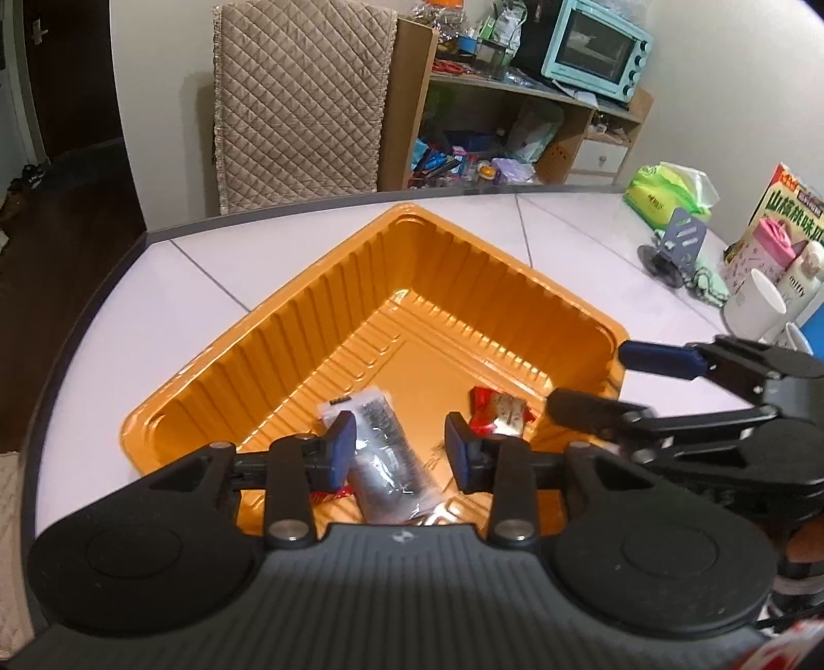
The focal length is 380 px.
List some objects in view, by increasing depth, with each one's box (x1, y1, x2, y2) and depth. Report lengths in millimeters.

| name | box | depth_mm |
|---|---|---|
| clear plastic packet | [318, 386, 443, 524] | 205 |
| red candy wrapper | [469, 386, 535, 437] | 239 |
| orange plastic tray | [121, 204, 627, 528] | 327 |
| yellow food package | [624, 163, 712, 229] | 517 |
| beige quilted chair cover | [215, 0, 397, 214] | 764 |
| clear plastic packet | [408, 0, 466, 44] | 778 |
| wooden shelf cabinet | [378, 19, 653, 191] | 1066 |

